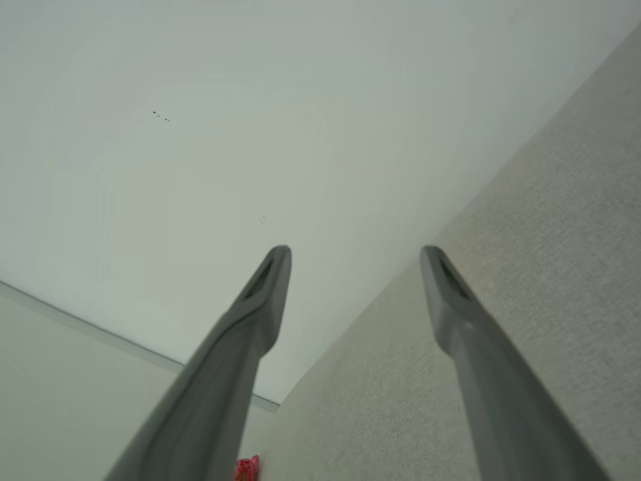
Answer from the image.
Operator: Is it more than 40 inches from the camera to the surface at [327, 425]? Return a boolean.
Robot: false
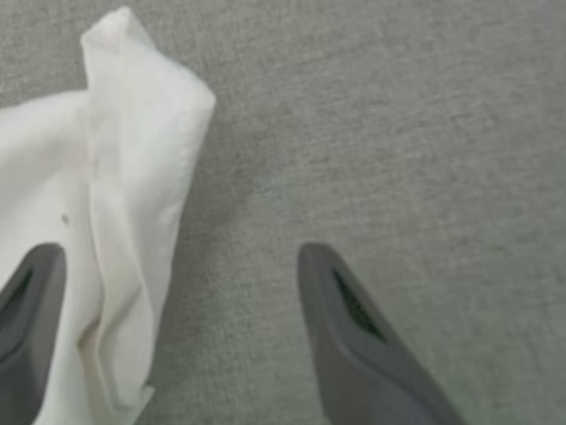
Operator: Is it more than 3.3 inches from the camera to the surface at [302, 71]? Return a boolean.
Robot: true
